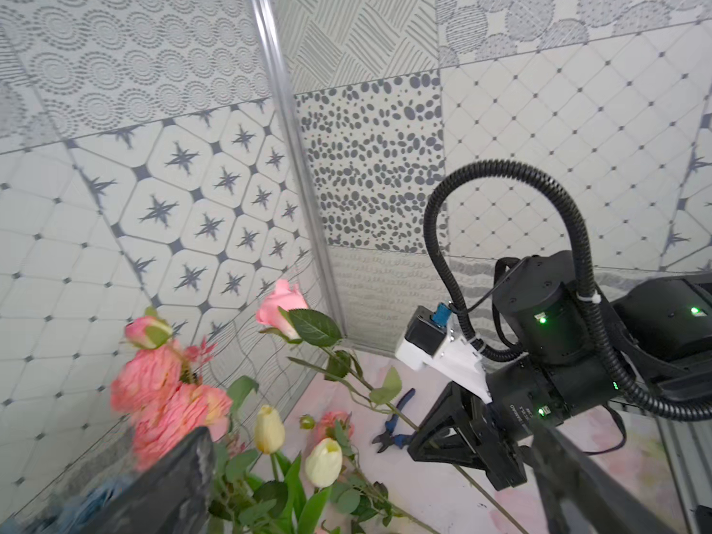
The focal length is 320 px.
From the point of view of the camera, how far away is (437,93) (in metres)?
0.544

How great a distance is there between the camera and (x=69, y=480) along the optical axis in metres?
0.434

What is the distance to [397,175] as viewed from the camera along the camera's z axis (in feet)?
2.156

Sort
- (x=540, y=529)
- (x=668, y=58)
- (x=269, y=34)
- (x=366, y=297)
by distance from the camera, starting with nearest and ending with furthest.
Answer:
(x=668, y=58) → (x=540, y=529) → (x=269, y=34) → (x=366, y=297)

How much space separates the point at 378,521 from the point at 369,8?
801mm

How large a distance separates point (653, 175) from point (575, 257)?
0.415m

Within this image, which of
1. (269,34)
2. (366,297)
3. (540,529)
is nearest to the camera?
(540,529)

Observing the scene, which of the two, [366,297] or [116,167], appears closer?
[116,167]

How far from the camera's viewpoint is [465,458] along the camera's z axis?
0.996 ft

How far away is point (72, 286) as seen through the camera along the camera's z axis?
0.420 metres

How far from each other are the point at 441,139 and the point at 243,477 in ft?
1.818

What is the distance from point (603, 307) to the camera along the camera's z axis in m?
0.224

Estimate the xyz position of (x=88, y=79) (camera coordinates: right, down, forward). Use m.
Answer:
(-0.332, -0.220, 0.417)

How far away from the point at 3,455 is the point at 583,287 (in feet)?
1.951

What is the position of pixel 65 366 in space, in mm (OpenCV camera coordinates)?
(-359, 115, 421)

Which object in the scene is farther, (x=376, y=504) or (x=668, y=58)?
(x=376, y=504)

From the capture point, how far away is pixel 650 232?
49.3 cm

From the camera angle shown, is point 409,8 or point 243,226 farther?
point 243,226

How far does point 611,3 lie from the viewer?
0.389 m

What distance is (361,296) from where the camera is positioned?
34.84 inches

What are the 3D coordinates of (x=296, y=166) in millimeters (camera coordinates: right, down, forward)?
(-134, -217, 750)

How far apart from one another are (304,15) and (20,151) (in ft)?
1.554

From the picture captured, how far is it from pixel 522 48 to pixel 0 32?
62.7 cm
